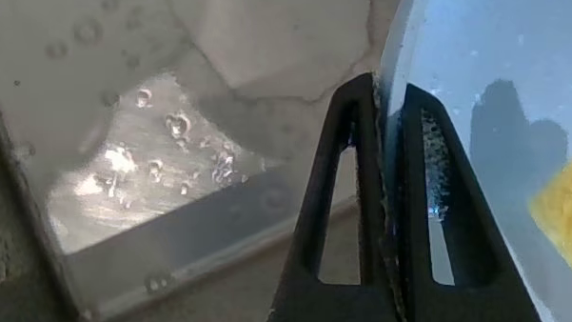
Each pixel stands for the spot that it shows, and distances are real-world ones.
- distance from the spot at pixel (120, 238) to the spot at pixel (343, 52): 219 millimetres
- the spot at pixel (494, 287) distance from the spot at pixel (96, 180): 370 millimetres
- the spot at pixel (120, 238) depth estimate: 424 millimetres
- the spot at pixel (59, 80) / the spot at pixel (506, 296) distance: 388 millimetres
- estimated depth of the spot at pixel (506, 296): 84 millimetres
